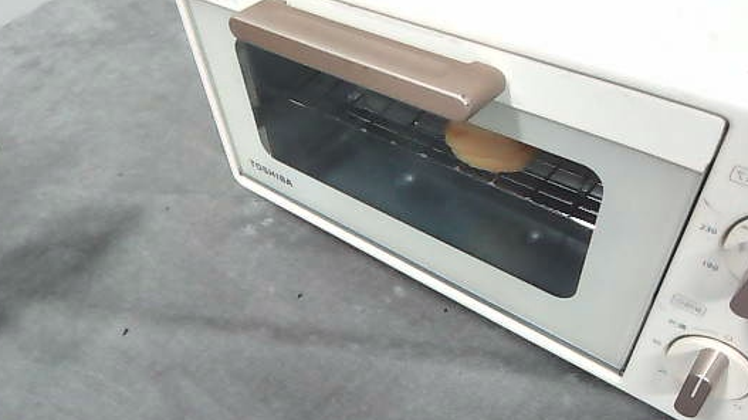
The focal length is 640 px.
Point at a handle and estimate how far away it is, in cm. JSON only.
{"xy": [450, 88], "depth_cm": 25.1}
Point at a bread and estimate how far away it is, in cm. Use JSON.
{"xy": [479, 146], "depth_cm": 30.9}
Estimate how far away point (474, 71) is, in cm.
25.6
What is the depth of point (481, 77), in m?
0.253
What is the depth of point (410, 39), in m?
0.273
